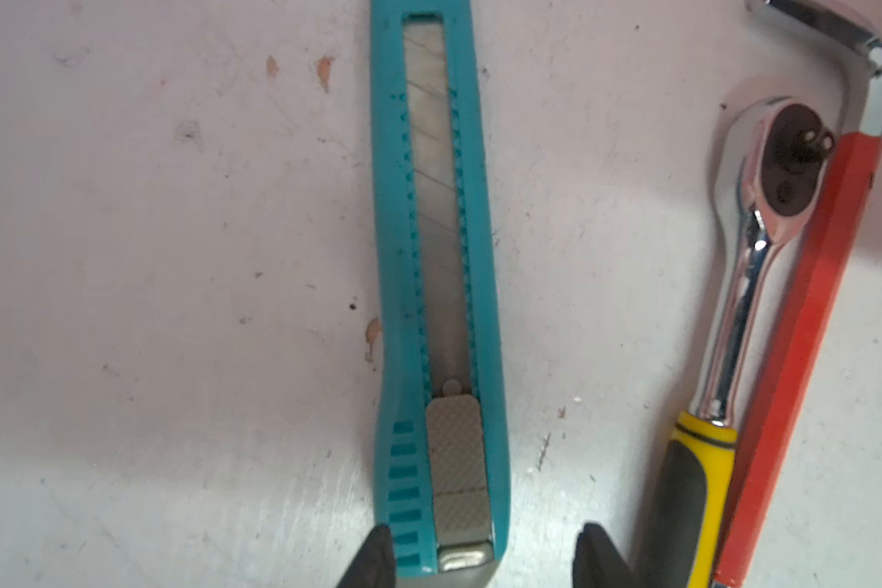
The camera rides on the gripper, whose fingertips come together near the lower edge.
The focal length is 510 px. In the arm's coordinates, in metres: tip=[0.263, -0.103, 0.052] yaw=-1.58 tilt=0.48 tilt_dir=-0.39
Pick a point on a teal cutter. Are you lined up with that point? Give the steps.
Teal cutter: pixel (440, 263)
Spot straight below the gripper: (451, 490)
Error right in the image ≈ -0.001 m
Error up in the image ≈ 0.051 m
Image right, in the arm's axes = (cos(yaw), sin(yaw)) = (cos(-1.58), sin(-1.58)) = (-0.009, -1.000)
Image up, in the arm's axes = (-sin(yaw), cos(yaw)) = (1.000, -0.009)
Move = error right · image right + error up · image up = -0.001 · (-0.009, -1.000) + 0.051 · (1.000, -0.009) = (0.051, 0.001) m
New position = tip + move = (0.263, -0.103) + (0.051, 0.001) = (0.314, -0.102) m
Length of the move = √(0.051² + 0.001²) = 0.051 m
Lined up (within 0.02 m)? 0.051 ≥ 0.02, so no
